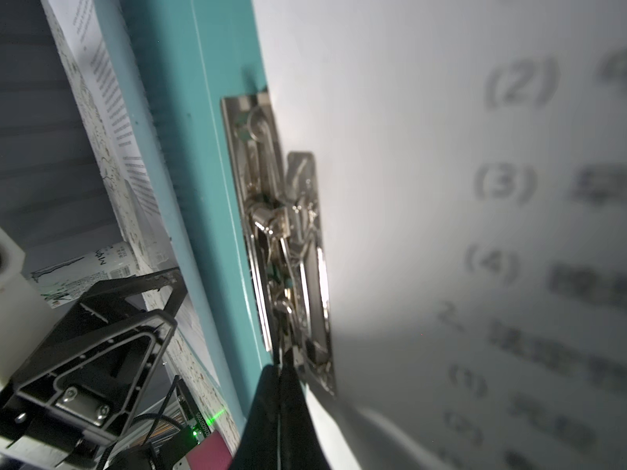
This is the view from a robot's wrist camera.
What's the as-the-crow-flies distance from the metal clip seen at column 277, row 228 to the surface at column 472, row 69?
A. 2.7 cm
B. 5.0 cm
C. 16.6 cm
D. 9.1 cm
B
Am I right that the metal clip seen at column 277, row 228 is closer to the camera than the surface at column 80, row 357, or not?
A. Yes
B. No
A
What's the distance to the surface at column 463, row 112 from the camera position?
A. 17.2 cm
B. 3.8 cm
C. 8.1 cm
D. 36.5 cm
B
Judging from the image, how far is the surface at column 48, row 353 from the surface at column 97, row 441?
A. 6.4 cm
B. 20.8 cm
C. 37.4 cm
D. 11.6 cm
A
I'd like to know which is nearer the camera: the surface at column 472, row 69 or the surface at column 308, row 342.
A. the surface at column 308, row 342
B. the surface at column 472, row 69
B
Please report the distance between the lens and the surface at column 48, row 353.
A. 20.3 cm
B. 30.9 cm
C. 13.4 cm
C
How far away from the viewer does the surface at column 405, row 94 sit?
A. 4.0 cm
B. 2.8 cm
A
